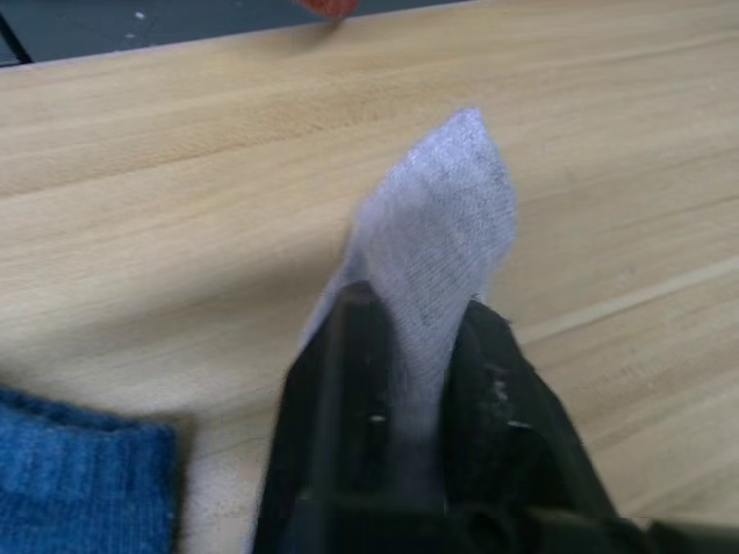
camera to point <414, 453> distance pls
7.4 centimeters
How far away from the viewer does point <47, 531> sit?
8.3 centimeters
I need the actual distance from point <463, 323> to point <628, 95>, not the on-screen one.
11.8 centimeters
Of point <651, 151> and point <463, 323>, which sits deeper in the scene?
Point <651, 151>
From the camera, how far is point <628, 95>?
14.6 centimeters
